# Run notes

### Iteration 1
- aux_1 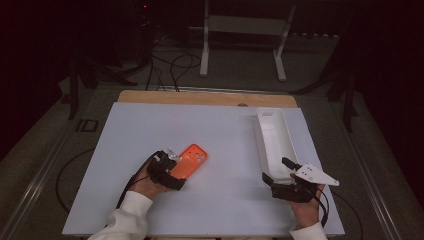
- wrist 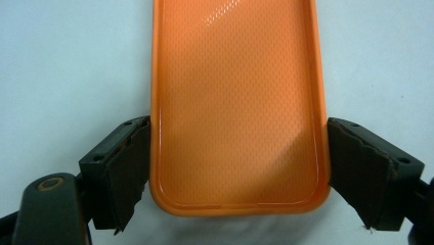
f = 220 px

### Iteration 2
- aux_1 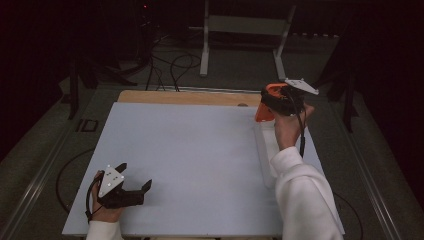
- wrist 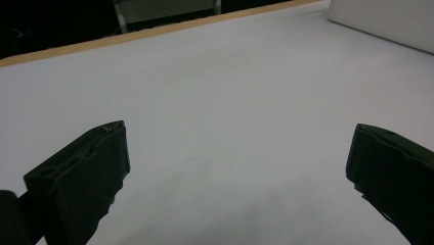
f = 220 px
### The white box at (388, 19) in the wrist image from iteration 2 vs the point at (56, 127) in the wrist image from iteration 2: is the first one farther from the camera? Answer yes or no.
yes

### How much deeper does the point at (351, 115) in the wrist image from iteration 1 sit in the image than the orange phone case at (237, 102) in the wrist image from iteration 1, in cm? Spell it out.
two centimetres

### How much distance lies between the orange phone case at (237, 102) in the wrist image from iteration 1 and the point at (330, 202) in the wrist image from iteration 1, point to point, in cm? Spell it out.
seven centimetres

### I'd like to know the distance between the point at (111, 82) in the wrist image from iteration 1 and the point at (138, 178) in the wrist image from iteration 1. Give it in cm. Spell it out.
six centimetres

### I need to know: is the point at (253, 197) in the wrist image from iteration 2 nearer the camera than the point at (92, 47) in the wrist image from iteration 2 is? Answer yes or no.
yes

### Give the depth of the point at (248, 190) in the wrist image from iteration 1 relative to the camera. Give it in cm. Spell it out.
nine centimetres

